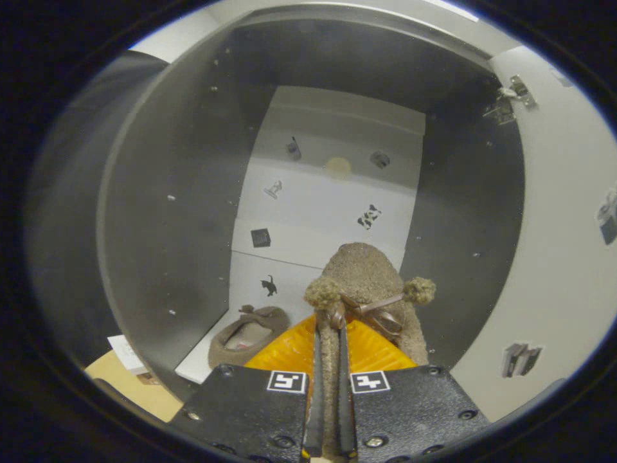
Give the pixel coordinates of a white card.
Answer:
(126,354)

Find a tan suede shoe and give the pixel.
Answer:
[367,270]

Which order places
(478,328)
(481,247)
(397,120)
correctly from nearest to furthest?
(478,328), (481,247), (397,120)

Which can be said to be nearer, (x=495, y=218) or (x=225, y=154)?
(x=495, y=218)

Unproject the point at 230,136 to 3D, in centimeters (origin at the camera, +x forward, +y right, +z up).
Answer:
(27.6, -12.6, 17.1)

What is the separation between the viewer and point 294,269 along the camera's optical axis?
1.313 feet

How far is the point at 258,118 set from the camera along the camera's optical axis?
340mm

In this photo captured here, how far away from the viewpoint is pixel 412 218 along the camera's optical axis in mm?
375

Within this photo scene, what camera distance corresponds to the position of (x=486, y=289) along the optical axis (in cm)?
14.2

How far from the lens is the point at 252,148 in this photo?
0.37 metres

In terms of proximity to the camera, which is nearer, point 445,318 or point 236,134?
point 445,318

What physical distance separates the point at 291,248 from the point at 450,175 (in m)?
0.32

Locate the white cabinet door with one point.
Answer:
(558, 257)

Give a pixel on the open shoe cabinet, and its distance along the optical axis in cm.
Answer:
[167,213], 19.5 cm

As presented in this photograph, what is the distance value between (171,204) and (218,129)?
0.450 ft

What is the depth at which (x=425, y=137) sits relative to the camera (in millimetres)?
351

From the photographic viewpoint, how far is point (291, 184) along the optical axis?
385 mm

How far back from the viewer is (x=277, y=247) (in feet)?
1.30

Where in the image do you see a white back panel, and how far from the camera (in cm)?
[327, 192], 38.4 cm

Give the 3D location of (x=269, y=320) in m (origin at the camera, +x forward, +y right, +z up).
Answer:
(0.316, -0.069, -0.172)

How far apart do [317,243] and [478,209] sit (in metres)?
0.28

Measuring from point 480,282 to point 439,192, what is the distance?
0.19m
